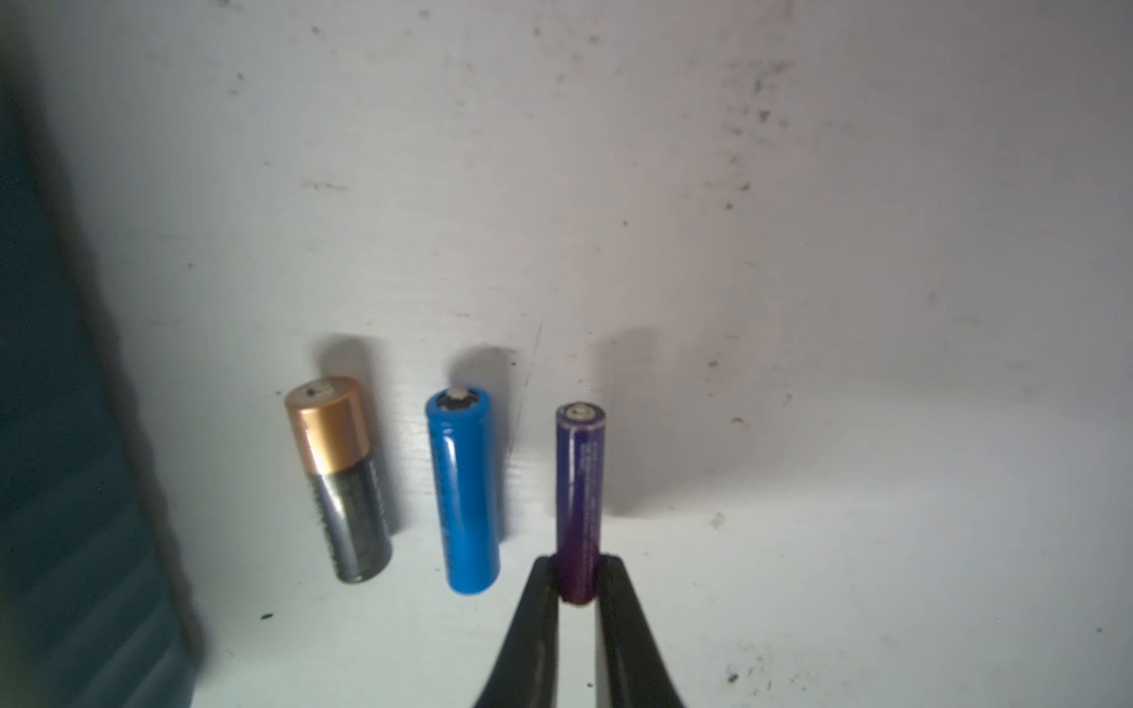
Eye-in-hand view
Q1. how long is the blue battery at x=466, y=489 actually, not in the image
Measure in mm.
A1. 50 mm

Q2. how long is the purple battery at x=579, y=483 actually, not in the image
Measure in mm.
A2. 45 mm

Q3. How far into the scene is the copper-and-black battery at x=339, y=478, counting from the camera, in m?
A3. 0.088 m

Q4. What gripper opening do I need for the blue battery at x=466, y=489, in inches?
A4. 0.5 in

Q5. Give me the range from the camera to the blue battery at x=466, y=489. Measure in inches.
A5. 3.5 in

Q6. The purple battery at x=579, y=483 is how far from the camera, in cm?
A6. 8.2 cm

